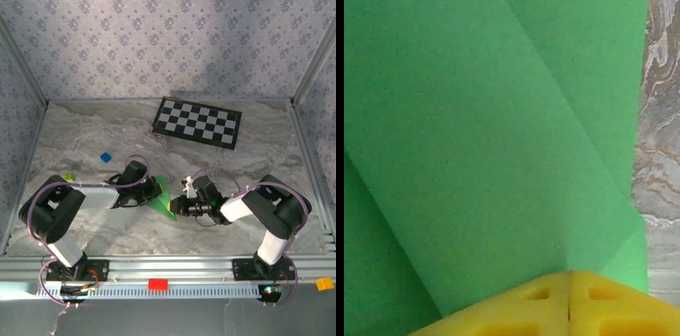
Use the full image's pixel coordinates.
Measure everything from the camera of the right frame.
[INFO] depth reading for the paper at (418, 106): 65 millimeters
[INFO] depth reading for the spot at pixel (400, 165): 67 millimeters
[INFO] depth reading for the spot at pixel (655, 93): 112 millimeters
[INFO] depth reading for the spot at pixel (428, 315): 80 millimeters
